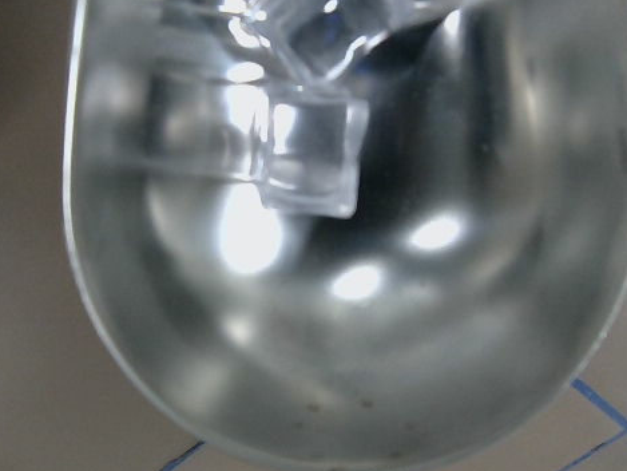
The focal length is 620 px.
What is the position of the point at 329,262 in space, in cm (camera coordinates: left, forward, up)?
(-0.4, 14.8, -0.7)

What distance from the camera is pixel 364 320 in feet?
0.454

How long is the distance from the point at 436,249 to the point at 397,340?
1.15 inches

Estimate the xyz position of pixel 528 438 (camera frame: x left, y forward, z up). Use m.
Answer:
(-0.209, 0.607, -0.197)

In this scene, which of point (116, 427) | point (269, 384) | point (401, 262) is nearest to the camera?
point (269, 384)

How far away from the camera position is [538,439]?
0.614 meters

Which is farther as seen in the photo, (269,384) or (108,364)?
(108,364)

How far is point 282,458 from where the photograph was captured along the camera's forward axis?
115mm

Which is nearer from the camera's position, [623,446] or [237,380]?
[237,380]

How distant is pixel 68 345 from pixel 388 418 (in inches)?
11.72

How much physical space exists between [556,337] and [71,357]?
30.8 cm

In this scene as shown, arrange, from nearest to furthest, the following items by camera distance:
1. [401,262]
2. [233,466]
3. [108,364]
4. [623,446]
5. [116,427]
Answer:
[401,262] < [108,364] < [116,427] < [233,466] < [623,446]

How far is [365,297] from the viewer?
0.468ft

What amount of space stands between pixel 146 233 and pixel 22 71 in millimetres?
147

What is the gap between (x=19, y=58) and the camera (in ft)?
0.842

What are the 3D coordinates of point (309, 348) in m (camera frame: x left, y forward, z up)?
(0.001, 0.133, -0.024)

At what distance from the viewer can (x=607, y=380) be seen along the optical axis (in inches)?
22.63

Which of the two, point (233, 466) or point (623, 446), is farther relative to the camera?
point (623, 446)

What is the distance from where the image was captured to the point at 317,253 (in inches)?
5.85

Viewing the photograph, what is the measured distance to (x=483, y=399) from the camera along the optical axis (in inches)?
5.14

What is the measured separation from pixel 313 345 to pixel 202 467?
1.321 ft

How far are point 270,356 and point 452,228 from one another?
0.190ft

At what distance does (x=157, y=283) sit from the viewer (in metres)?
0.152
